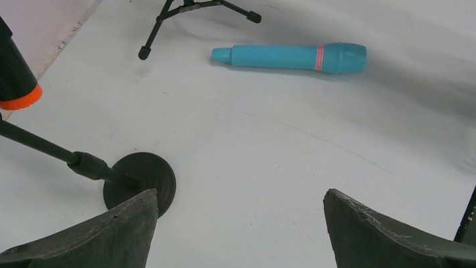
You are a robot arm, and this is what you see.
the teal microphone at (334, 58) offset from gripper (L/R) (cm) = right: 13
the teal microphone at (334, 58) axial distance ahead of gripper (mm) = 297
